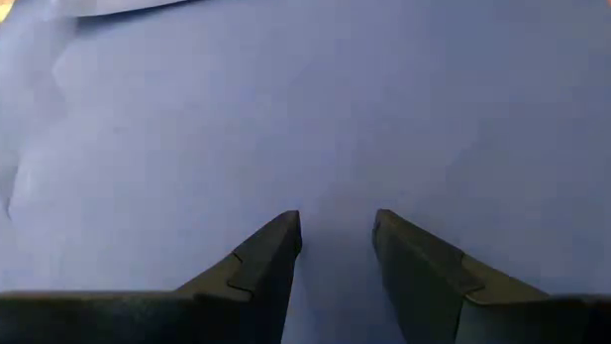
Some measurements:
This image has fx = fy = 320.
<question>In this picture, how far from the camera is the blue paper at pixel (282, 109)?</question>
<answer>13.8 cm.</answer>
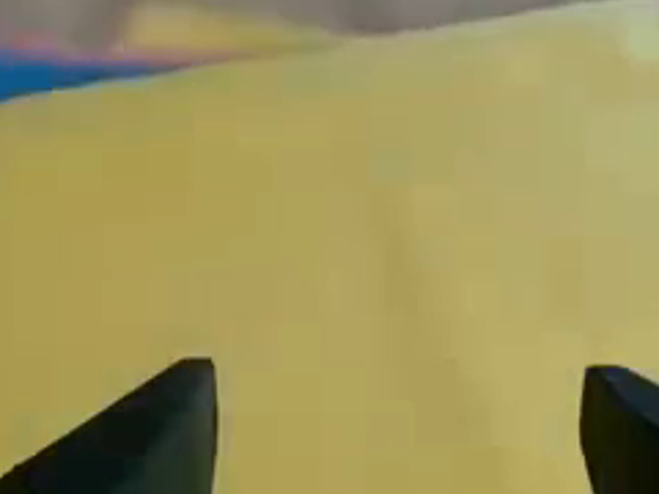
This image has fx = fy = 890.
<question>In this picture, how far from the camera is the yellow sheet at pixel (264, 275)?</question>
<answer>21.1 cm.</answer>
